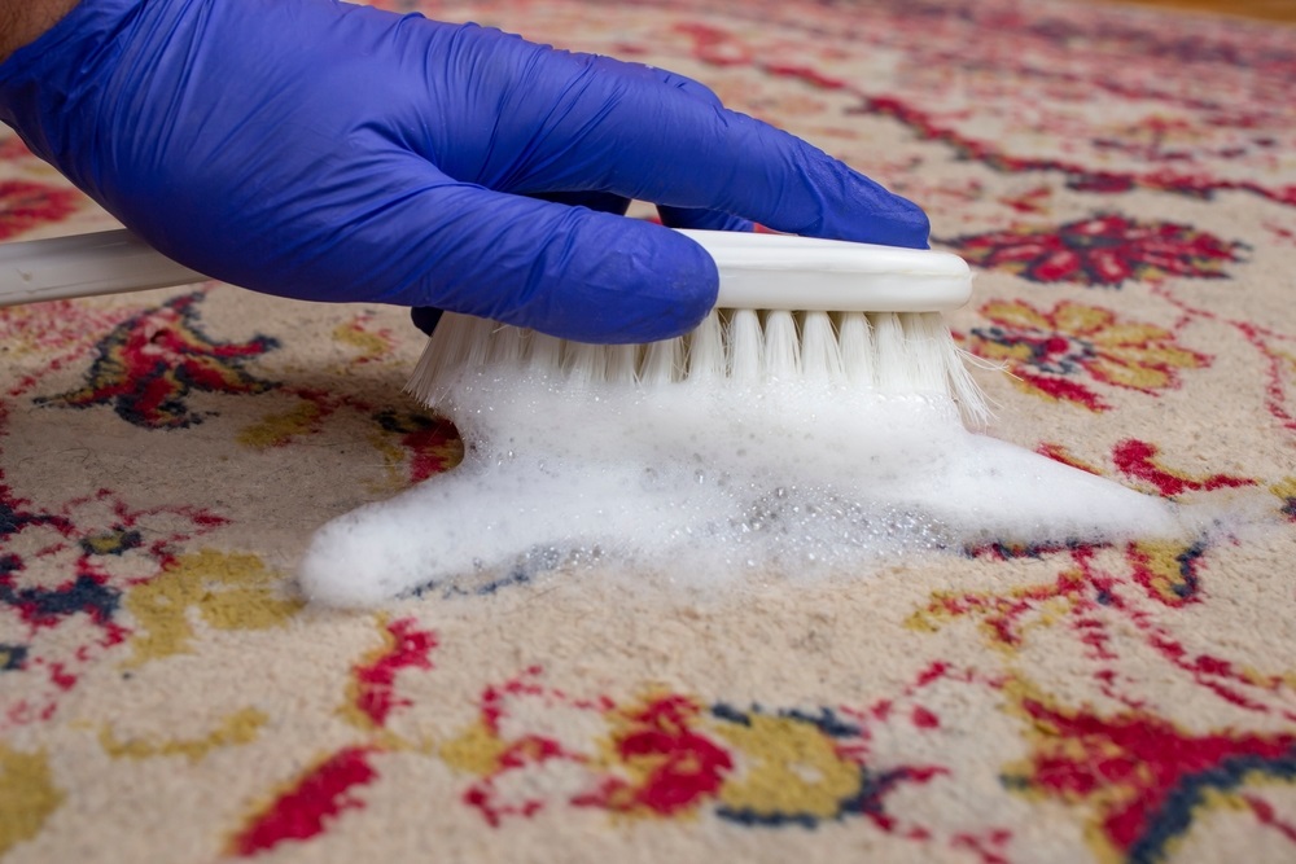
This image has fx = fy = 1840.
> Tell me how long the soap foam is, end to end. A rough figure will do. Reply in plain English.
The physical length of the soap foam comes to roughly 20 centimeters.
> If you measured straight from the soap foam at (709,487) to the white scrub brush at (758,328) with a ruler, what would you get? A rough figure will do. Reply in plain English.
distance from the soap foam at (709,487) to the white scrub brush at (758,328) is roughly 4 centimeters
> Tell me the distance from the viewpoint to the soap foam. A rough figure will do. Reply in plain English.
From where the picture was taken, the soap foam is about 43 centimeters away.
